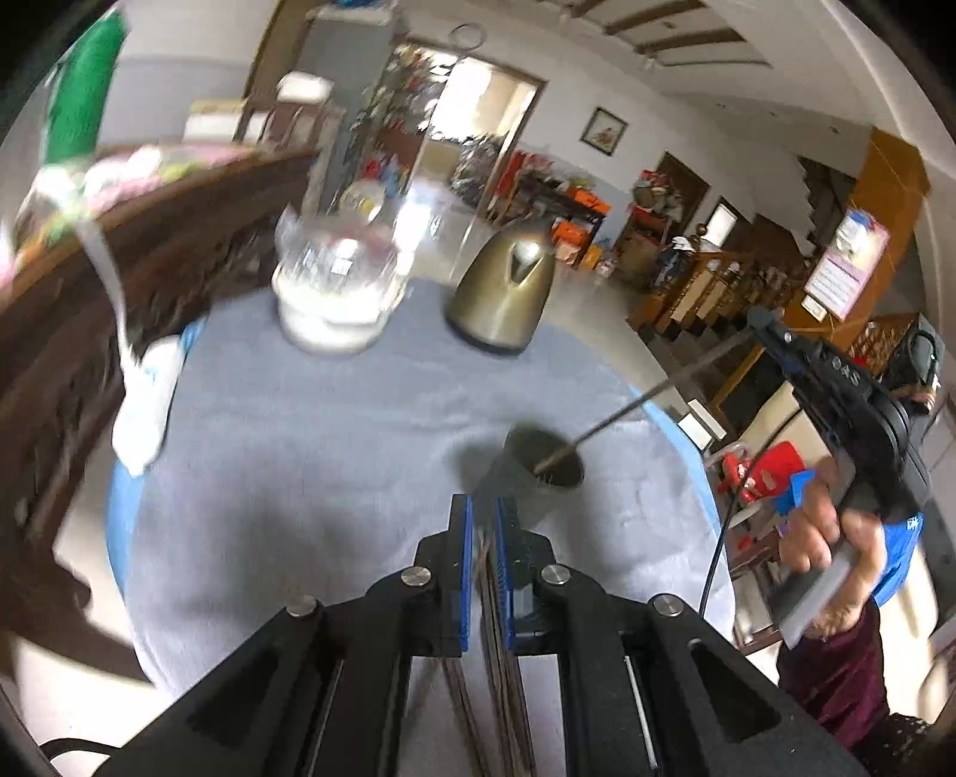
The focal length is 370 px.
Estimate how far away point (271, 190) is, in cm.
51.2
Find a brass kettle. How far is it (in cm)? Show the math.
Position in the image: (496, 306)
Endpoints: (469, 266), (547, 299)
Apparent size = sqrt((547 - 469)^2 + (299 - 266)^2) = 85 px
True size ≈ 13.5 cm
Depth = focal length * true size / apparent size = 370 * 13.5 / 85 = 58.8 cm
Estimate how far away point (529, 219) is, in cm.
52.1
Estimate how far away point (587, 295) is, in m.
3.296
